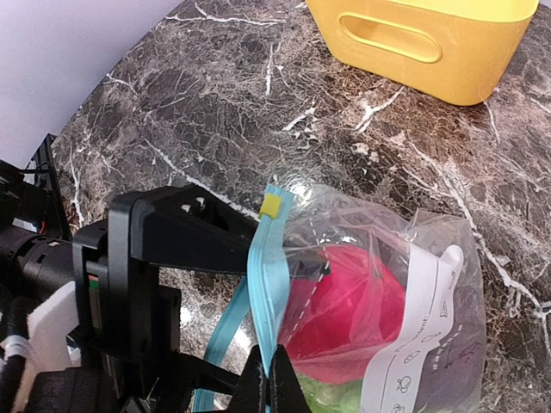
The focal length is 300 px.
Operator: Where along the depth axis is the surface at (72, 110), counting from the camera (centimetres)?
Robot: 51.5 centimetres
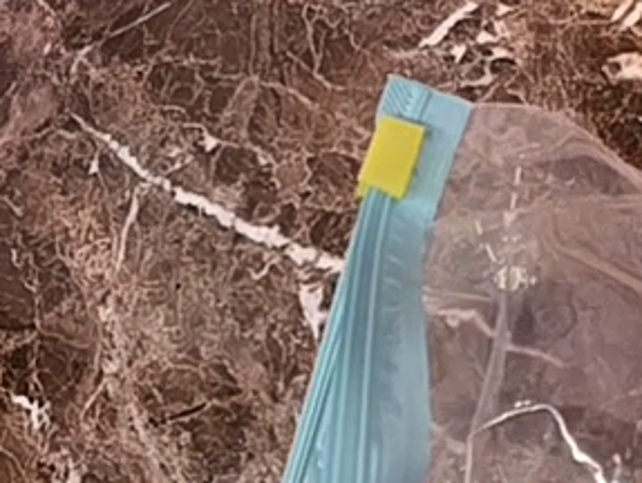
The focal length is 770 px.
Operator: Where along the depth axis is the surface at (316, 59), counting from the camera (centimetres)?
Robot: 30.2 centimetres
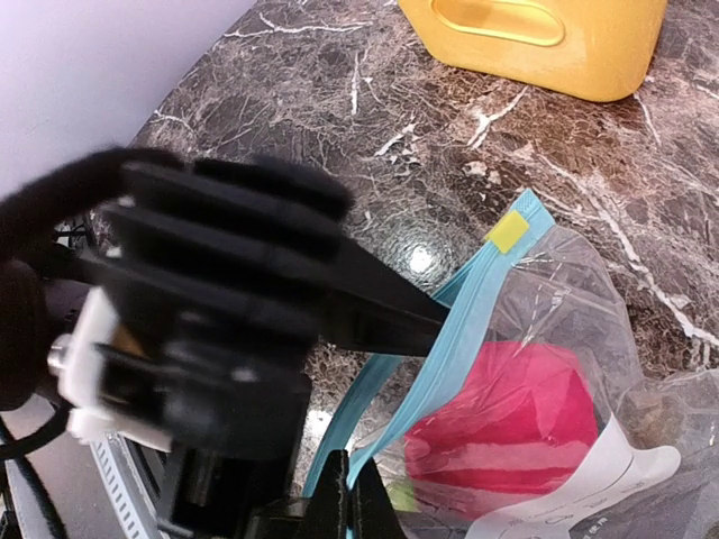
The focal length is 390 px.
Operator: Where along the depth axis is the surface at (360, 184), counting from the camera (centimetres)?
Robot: 28.4 centimetres
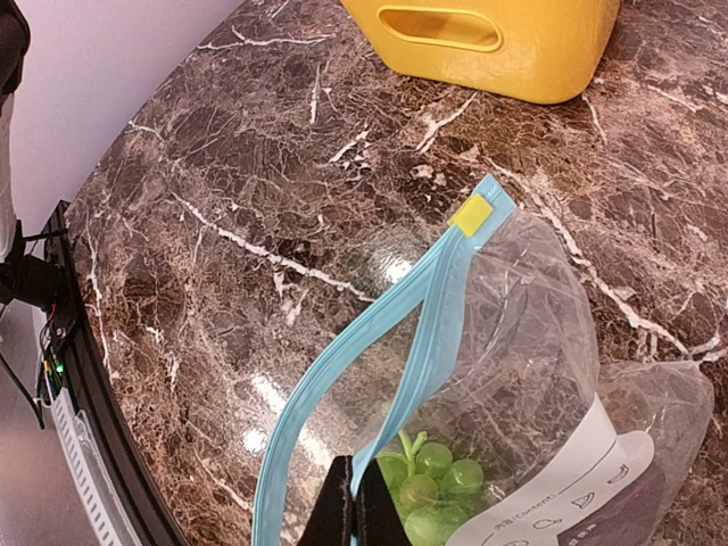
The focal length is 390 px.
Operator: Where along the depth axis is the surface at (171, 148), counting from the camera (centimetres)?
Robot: 42.1 centimetres
